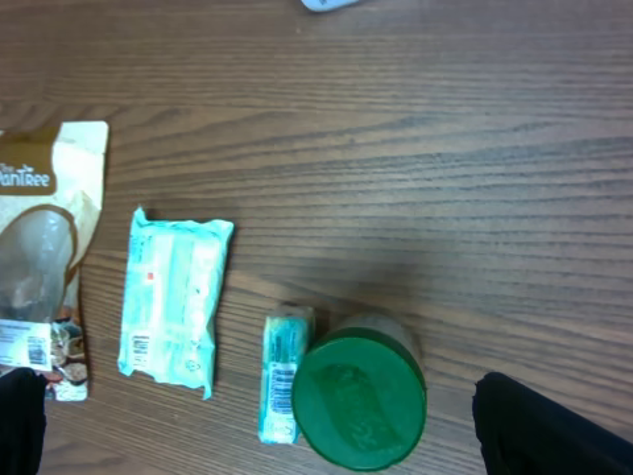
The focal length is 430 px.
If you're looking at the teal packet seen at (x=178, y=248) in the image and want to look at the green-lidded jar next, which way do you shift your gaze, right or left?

right

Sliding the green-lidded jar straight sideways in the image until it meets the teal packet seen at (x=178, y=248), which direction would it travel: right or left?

left

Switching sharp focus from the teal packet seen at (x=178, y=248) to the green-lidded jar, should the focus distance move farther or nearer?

nearer

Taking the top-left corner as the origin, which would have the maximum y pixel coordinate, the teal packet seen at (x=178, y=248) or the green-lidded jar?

the green-lidded jar

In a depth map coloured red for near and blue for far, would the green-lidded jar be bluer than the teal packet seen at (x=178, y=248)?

no

